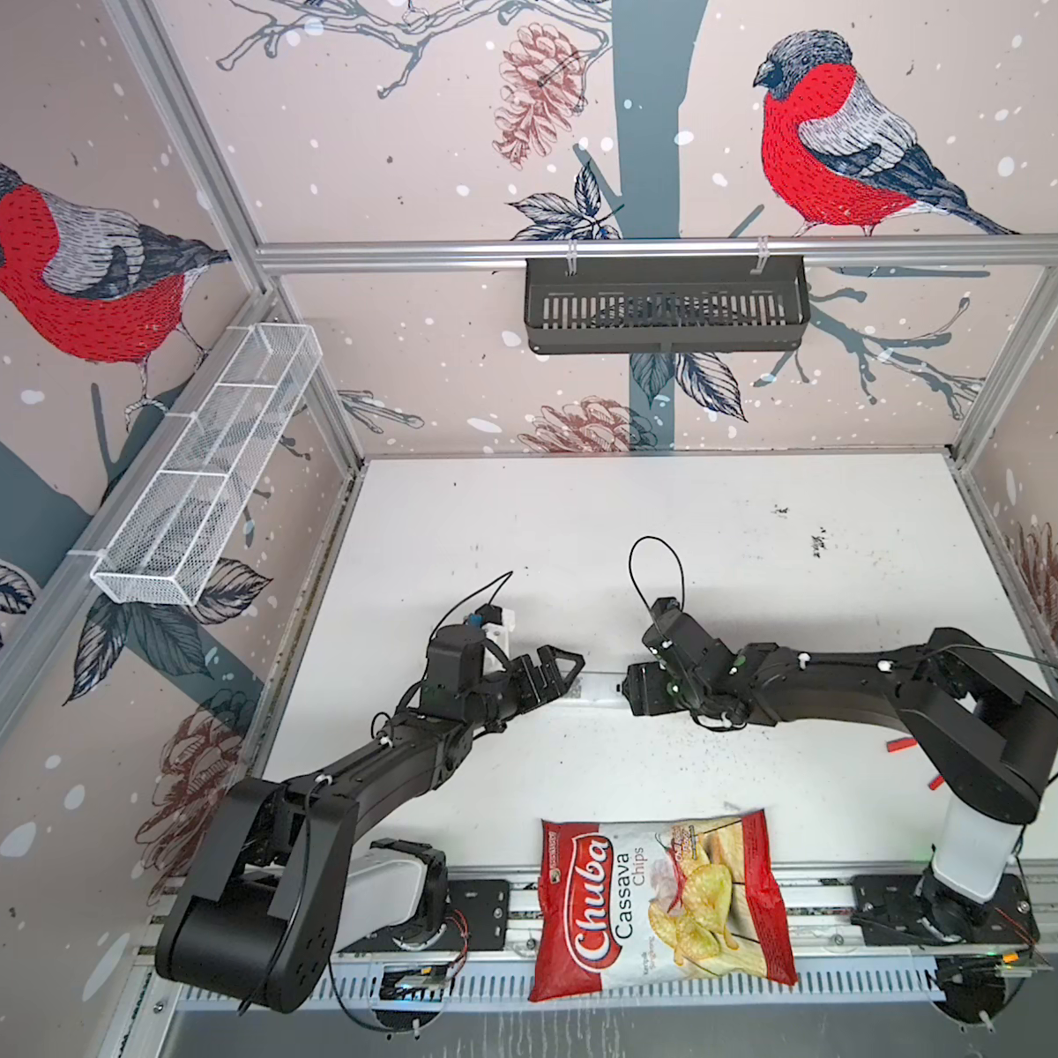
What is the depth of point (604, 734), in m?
0.90
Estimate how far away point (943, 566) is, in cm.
107.4
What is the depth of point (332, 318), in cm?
108.1
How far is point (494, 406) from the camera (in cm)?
121.4
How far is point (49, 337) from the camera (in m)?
0.65
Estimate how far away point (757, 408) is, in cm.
123.1
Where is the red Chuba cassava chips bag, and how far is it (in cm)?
(631, 903), 71.3 cm
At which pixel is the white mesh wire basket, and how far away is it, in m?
(164, 549), 0.720 m
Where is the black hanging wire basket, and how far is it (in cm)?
(573, 310), 97.0 cm
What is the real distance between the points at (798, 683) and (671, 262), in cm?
63.4
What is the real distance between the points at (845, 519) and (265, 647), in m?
1.00
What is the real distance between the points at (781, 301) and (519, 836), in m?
0.83
